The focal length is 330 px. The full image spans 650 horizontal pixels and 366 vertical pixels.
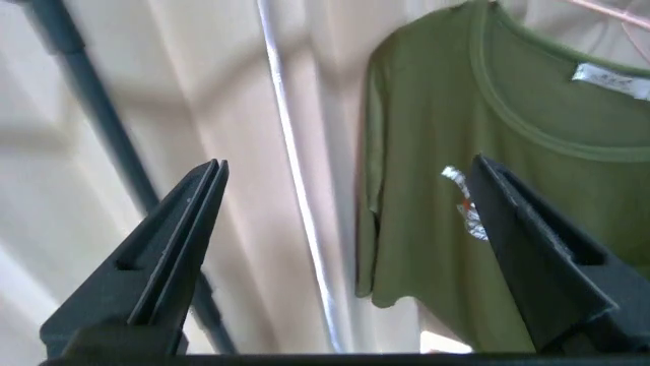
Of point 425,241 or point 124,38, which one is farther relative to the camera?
point 425,241

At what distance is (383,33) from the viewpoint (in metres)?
0.425

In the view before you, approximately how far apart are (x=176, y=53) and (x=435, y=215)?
0.387 metres

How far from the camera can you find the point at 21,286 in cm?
43.6

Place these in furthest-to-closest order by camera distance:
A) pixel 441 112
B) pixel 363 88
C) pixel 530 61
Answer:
pixel 363 88 > pixel 441 112 > pixel 530 61

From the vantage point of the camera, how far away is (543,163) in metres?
0.315

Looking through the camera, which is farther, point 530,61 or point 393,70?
point 393,70

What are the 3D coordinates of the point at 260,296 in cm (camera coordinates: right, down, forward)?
(-12.1, 22.8, 65.4)

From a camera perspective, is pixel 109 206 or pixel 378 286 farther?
pixel 378 286

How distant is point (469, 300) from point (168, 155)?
472mm

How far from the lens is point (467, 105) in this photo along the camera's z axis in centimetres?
34.0

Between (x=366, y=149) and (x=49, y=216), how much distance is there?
0.421 metres

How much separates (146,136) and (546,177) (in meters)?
0.450

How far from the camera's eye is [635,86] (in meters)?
0.246

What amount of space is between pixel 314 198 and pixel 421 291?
10.13 inches

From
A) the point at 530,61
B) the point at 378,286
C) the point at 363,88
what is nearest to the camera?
the point at 530,61

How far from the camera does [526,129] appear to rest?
0.311m

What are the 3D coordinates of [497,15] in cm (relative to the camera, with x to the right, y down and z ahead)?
(15.6, -14.7, 28.6)

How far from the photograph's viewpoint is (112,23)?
33.8 cm

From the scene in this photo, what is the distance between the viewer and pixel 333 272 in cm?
59.1

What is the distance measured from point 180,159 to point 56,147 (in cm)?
14.0

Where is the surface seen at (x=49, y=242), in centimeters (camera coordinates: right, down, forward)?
(-35.7, 7.9, 42.5)

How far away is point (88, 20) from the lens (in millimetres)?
324
